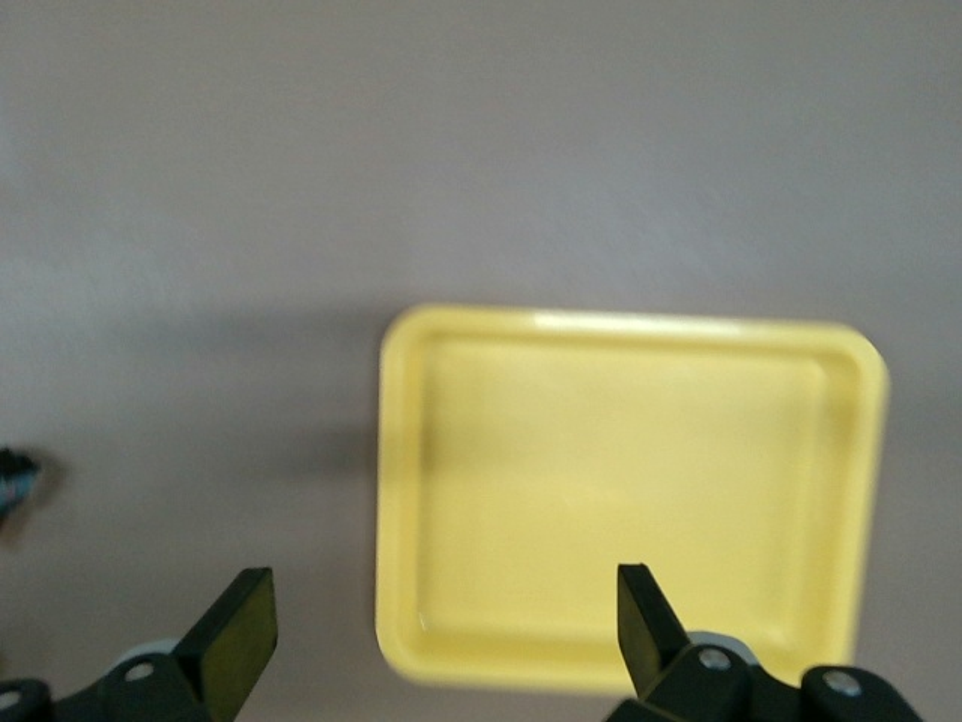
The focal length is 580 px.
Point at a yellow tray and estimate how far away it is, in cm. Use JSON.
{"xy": [559, 444], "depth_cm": 41.8}
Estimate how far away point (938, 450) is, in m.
0.411
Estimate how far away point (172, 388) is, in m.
0.419
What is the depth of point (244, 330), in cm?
41.2
